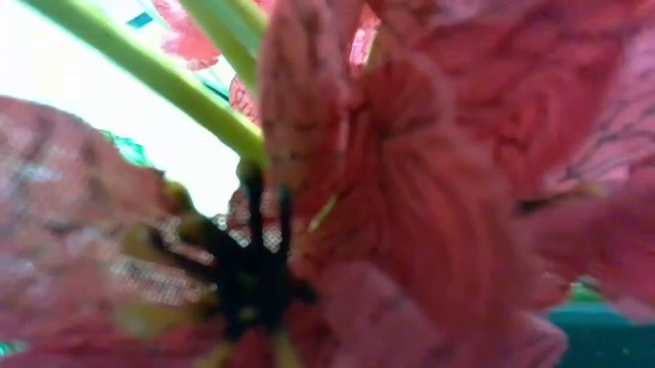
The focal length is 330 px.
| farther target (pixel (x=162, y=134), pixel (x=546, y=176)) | pixel (x=162, y=134) |
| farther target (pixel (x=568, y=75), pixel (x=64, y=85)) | pixel (x=64, y=85) |
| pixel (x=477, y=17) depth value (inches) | 2.7 |
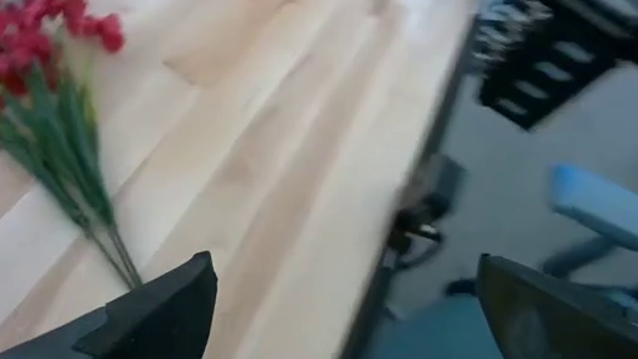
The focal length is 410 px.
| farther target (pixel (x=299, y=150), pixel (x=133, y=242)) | pixel (x=299, y=150) |
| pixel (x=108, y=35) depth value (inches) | 12.5 |
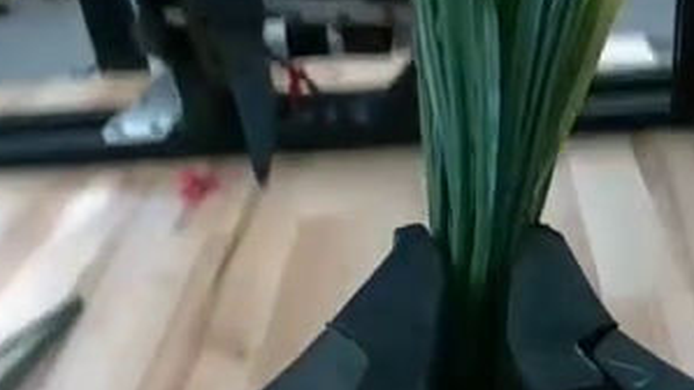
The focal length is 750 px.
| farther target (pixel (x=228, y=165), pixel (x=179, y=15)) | pixel (x=228, y=165) |
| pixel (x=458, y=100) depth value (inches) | 3.9 |
